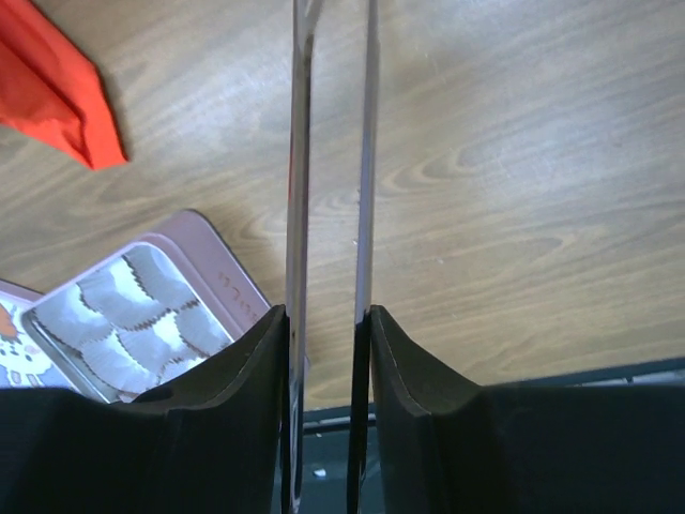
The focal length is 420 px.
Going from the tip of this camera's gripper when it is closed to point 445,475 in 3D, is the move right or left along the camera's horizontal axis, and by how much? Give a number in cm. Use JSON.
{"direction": "right", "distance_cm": 1.7}

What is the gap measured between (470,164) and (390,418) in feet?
0.747

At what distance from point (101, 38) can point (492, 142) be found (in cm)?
27.2

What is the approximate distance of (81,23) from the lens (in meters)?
0.281

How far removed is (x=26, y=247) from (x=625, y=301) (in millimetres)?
505

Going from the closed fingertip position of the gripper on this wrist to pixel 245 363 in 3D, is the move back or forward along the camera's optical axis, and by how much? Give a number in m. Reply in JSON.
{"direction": "back", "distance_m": 0.057}

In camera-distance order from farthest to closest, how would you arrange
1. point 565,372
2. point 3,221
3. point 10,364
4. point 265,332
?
1. point 10,364
2. point 3,221
3. point 565,372
4. point 265,332

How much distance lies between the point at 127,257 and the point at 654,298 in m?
0.388

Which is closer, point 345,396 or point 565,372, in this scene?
point 565,372

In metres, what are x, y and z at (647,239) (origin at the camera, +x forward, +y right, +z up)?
(0.272, 0.198, 0.013)

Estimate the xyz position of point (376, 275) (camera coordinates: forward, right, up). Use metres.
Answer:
(0.325, 0.024, -0.013)

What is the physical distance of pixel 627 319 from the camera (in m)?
0.300

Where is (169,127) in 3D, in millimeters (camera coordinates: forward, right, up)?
(303, -128, 95)

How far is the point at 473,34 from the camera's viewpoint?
0.240m

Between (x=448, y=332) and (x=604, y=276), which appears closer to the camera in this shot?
(x=604, y=276)

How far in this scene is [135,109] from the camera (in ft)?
0.991

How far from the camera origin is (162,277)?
1.090ft

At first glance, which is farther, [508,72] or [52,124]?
[52,124]

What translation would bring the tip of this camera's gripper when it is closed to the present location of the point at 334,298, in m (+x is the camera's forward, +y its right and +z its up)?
(0.193, -0.003, -0.012)

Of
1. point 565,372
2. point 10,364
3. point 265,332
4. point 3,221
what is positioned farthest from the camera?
point 10,364

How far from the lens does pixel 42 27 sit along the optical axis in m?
0.277

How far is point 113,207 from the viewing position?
34.4 cm

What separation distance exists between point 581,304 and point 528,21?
7.58 inches

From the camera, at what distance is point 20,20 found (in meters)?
0.277

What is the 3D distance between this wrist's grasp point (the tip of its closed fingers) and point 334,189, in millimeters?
166

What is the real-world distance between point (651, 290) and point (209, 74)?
0.336m

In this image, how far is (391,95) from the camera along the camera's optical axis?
0.264 m
